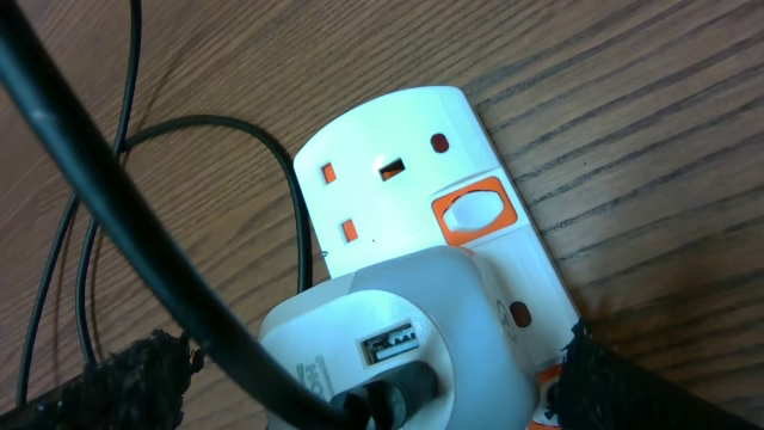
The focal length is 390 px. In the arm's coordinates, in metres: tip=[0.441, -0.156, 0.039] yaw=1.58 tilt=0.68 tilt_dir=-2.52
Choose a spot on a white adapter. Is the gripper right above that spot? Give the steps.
White adapter: pixel (466, 309)
Going straight down, the gripper lands at: (377, 355)
Error right in the picture ≈ 0.023 m
Error up in the picture ≈ 0.014 m
Picture right, in the arm's axes = (cos(yaw), sin(yaw)) = (cos(1.58), sin(1.58)) = (-0.009, 1.000)
Picture up, in the arm's axes = (-sin(yaw), cos(yaw)) = (-1.000, -0.009)
Move = error right × picture right + error up × picture up = 0.023 × (-0.009, 1.000) + 0.014 × (-1.000, -0.009) = (-0.014, 0.023) m
Goal = tip + move = (0.441, -0.156) + (-0.014, 0.023) = (0.427, -0.133) m
Length of the move = √((-0.014)² + 0.023²) = 0.027 m
Lined up (within 0.02 m)? 0.027 ≥ 0.02, so no
